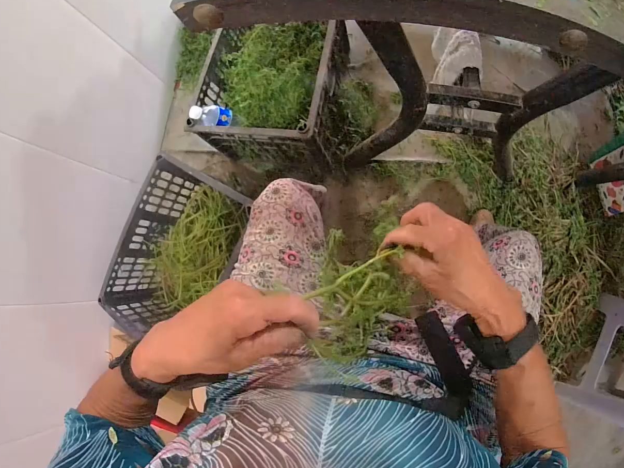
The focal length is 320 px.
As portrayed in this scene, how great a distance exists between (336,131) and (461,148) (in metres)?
0.391

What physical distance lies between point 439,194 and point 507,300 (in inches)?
27.83

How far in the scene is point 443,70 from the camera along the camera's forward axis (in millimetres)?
522

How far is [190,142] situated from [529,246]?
3.479 feet

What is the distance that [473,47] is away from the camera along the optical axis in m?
0.446

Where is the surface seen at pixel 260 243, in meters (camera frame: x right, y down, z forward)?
(-0.071, 0.014, 0.438)

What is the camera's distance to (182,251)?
2.614ft

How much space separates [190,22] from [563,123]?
1.167m

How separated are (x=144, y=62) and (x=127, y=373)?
3.658ft

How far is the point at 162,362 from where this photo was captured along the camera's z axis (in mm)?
203

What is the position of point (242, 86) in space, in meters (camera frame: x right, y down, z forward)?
(-0.189, -0.401, 0.783)

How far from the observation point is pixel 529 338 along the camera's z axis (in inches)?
9.11

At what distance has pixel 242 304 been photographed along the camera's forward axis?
19.8cm

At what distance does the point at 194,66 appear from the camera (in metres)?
1.052

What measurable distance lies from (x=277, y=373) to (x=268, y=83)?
26.78 inches

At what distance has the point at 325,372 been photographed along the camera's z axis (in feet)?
0.988

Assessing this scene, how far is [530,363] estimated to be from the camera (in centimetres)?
22.2

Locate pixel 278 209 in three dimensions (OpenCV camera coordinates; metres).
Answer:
(-0.049, -0.036, 0.463)
